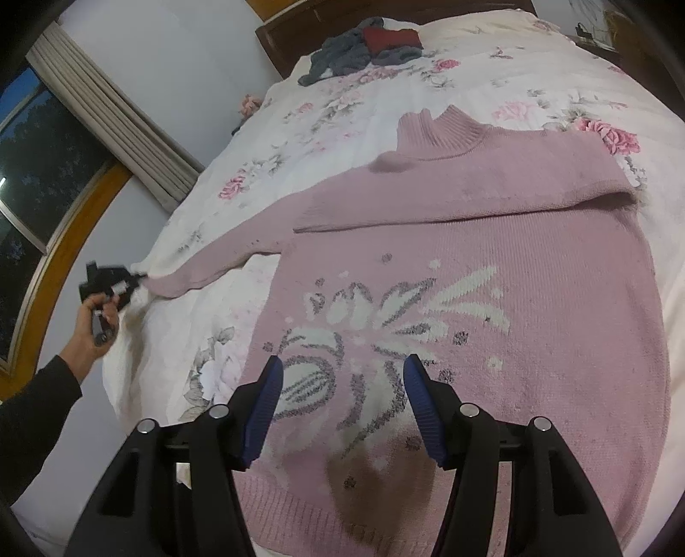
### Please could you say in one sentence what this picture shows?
It shows a pink patterned sweater spread out on a bed, with a gripper in the foreground and a hand holding a black device at the left.

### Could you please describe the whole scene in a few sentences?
A pink knitted sweater with a pale and grey leafy pattern is laid out on a bed with a white floral cover, in front of a dark wooden headboard. Two dark gripper fingers reach in from the bottom, while a hand on the left holds a black device near the end of one sleeve. A window with a curtain is on the left, and some grey and red cloth lies near the headboard.

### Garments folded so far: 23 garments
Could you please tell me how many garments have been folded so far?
So far, 23 garments have been folded.

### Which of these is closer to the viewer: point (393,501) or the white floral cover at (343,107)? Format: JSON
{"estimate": "point (393,501)"}

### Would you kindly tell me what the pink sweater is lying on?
The pink sweater is lying on a bed with a white floral cover.

